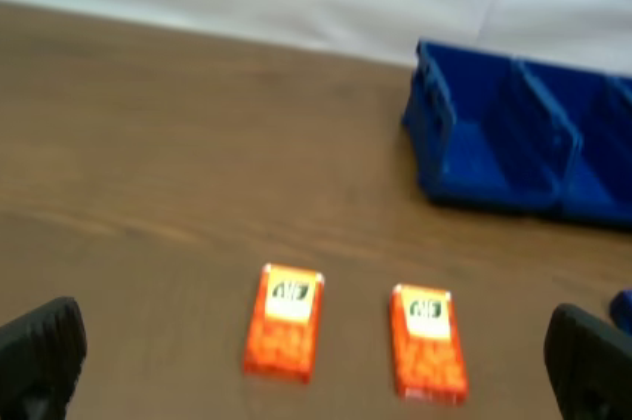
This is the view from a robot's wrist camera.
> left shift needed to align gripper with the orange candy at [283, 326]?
Yes.
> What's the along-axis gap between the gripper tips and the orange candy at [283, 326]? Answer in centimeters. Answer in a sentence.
Measured along the approach axis, the fingertips are short of the orange candy at [283, 326] by 12.2cm.
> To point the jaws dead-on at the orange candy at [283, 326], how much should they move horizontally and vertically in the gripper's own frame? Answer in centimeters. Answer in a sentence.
In the end effector's frame, pointing the fingers straight at the orange candy at [283, 326] calls for a shift of 2.0cm left and 12.8cm down.
